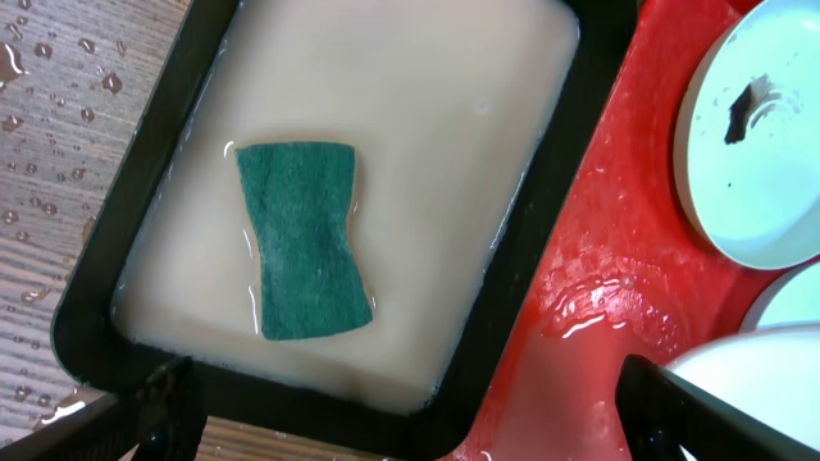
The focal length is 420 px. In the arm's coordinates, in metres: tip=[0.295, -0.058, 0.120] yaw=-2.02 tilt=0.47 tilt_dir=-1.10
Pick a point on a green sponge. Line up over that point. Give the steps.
Green sponge: pixel (297, 173)
Going straight down, the gripper lands at: (337, 278)
Offset right in the image ≈ -0.018 m
Offset up in the image ≈ 0.052 m
Image right, in the arm's axes = (cos(yaw), sin(yaw)) = (cos(-2.02), sin(-2.02)) = (-0.434, -0.901)
Image up, in the arm's axes = (-sin(yaw), cos(yaw)) = (0.901, -0.434)
Move = offset right × image right + offset up × image up = -0.018 × (-0.434, -0.901) + 0.052 × (0.901, -0.434) = (0.055, -0.006) m
Goal = tip + move = (0.295, -0.058) + (0.055, -0.006) = (0.350, -0.064) m
Distance to move = √(0.055² + (-0.006)²) = 0.055 m
Already lined up (within 0.02 m)? 0.055 ≥ 0.02, so no
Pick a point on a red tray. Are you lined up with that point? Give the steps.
Red tray: pixel (638, 292)
Going straight down, the gripper lands at: (337, 278)
Offset right in the image ≈ 0.203 m
Offset up in the image ≈ -0.023 m
Image right, in the arm's axes = (cos(yaw), sin(yaw)) = (cos(-2.02), sin(-2.02)) = (-0.434, -0.901)
Image up, in the arm's axes = (-sin(yaw), cos(yaw)) = (0.901, -0.434)
Move = offset right × image right + offset up × image up = 0.203 × (-0.434, -0.901) + (-0.023) × (0.901, -0.434) = (-0.109, -0.173) m
Goal = tip + move = (0.295, -0.058) + (-0.109, -0.173) = (0.186, -0.231) m
Distance to move = √((-0.109)² + (-0.173)²) = 0.204 m
Lined up (within 0.02 m)? 0.204 ≥ 0.02, so no
